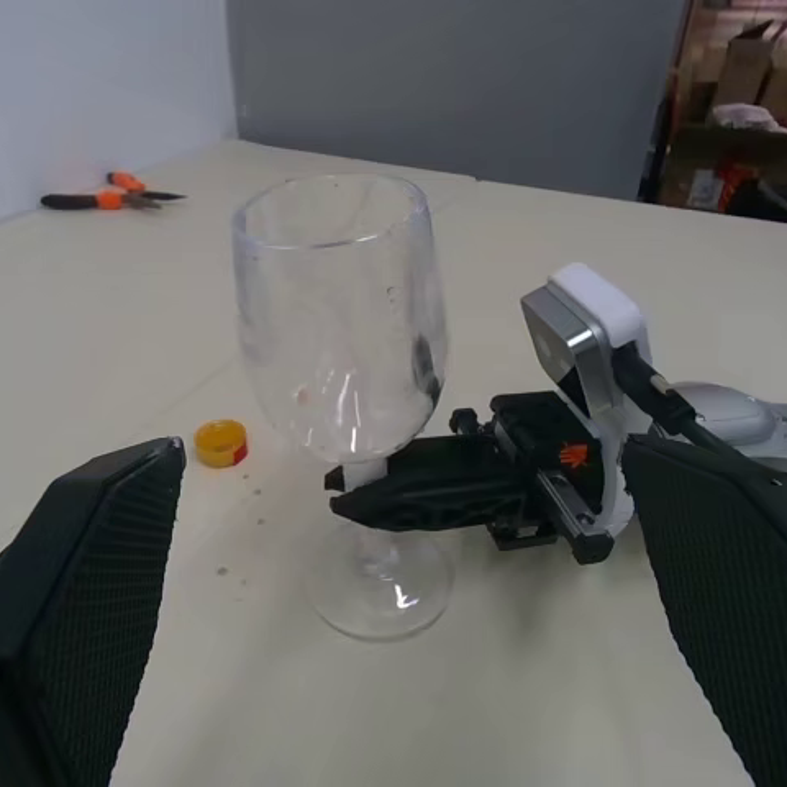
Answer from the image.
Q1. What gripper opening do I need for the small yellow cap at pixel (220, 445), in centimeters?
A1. around 2.9 centimeters

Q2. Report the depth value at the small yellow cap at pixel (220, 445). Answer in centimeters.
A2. around 36.0 centimeters

